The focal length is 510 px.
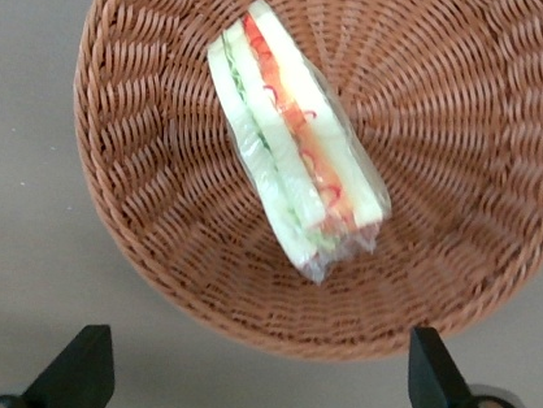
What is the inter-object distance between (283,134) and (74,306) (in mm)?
242

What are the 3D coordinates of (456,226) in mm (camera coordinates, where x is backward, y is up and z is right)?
(-328, -15, 123)

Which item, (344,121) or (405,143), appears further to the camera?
(405,143)

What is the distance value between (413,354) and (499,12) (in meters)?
0.222

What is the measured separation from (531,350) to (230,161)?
0.852 feet

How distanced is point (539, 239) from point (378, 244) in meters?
0.100

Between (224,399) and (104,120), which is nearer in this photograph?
(104,120)

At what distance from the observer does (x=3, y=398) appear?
11.4 centimetres

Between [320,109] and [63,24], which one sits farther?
[63,24]

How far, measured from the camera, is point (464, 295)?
30.6 centimetres

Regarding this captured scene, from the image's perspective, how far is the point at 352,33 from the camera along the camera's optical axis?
0.968ft

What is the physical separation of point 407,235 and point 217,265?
0.418 ft

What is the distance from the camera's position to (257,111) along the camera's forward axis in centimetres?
25.0

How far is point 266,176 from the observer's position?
23.6cm

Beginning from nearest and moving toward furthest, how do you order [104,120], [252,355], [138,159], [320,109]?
1. [320,109]
2. [104,120]
3. [138,159]
4. [252,355]

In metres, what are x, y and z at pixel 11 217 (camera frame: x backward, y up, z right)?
(-0.373, -0.009, -0.186)

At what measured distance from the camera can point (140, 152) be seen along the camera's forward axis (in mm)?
318

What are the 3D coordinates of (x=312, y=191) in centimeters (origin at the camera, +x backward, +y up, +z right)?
(-22.2, 0.6, 1.8)

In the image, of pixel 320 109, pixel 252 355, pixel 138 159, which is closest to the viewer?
pixel 320 109

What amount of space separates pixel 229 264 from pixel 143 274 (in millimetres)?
57

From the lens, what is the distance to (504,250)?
0.299 meters

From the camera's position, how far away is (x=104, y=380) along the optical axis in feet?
0.493

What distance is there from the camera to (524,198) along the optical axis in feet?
0.961
